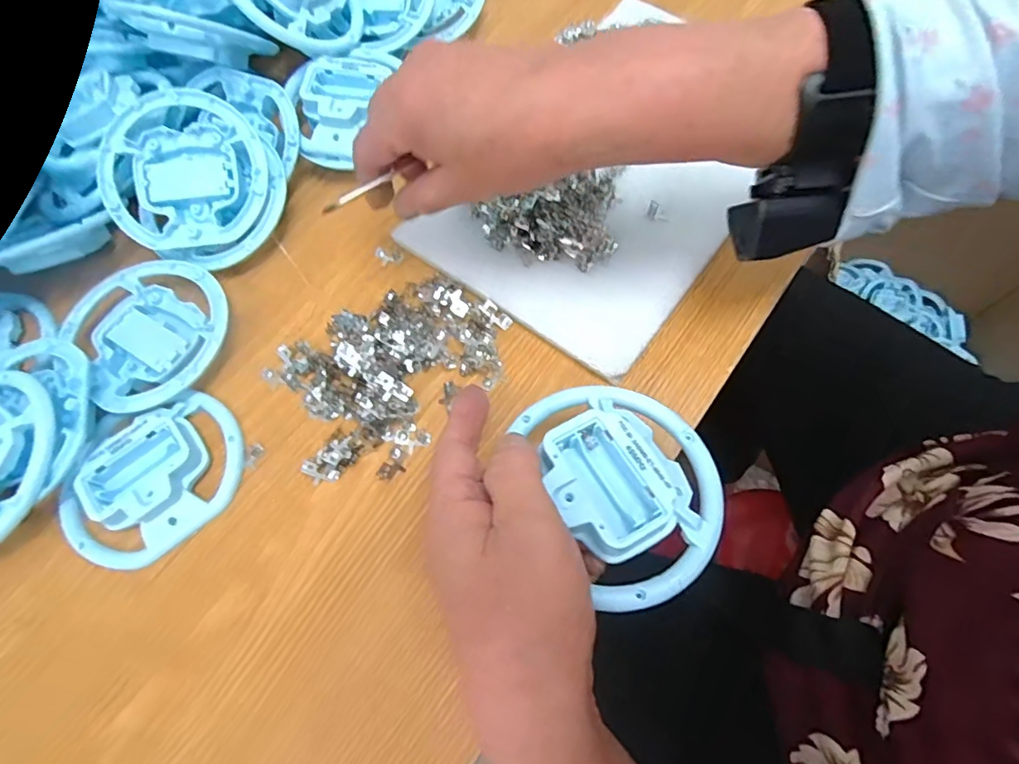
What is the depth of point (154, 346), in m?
0.336
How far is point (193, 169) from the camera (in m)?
0.351
